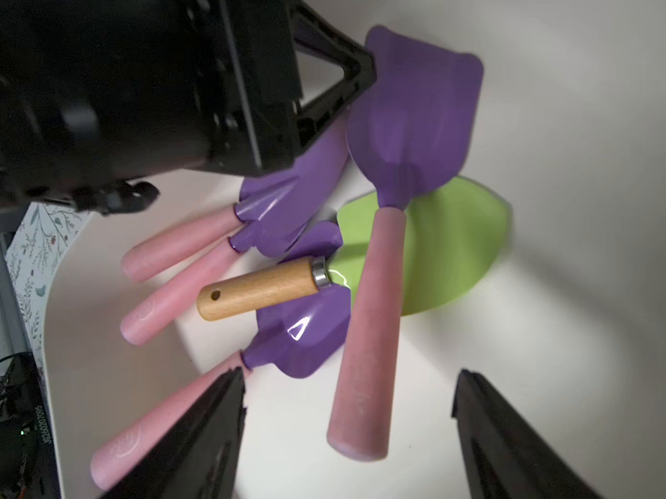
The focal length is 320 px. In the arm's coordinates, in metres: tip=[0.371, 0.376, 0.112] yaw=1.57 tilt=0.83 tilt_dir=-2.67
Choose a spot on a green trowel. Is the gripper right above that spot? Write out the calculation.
Green trowel: at (449, 243)
Going straight down, the gripper lands at: (397, 366)
Error right in the image ≈ 0.015 m
Error up in the image ≈ 0.051 m
Image right, in the arm's axes = (cos(yaw), sin(yaw)) = (cos(1.57), sin(1.57)) = (0.001, 1.000)
Image up, in the arm's axes = (-sin(yaw), cos(yaw)) = (-1.000, 0.001)
Move = error right × image right + error up × image up = 0.015 × (0.001, 1.000) + 0.051 × (-1.000, 0.001) = (-0.051, 0.015) m
Target = tip + move = (0.371, 0.376) + (-0.051, 0.015) = (0.320, 0.391) m
Distance to move = √((-0.051)² + 0.015²) = 0.053 m
Lined up (within 0.02 m)? 0.053 ≥ 0.02, so no
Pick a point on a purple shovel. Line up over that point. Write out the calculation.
Purple shovel: at (373, 312)
Going straight down, the gripper lands at: (397, 366)
Error right in the image ≈ -0.011 m
Error up in the image ≈ 0.019 m
Image right, in the arm's axes = (cos(yaw), sin(yaw)) = (cos(1.57), sin(1.57)) = (0.001, 1.000)
Image up, in the arm's axes = (-sin(yaw), cos(yaw)) = (-1.000, 0.001)
Move = error right × image right + error up × image up = -0.011 × (0.001, 1.000) + 0.019 × (-1.000, 0.001) = (-0.019, -0.011) m
Target = tip + move = (0.371, 0.376) + (-0.019, -0.011) = (0.352, 0.365) m
Distance to move = √((-0.019)² + (-0.011)²) = 0.022 m
Already lined up (within 0.02 m)? 0.022 ≥ 0.02, so no
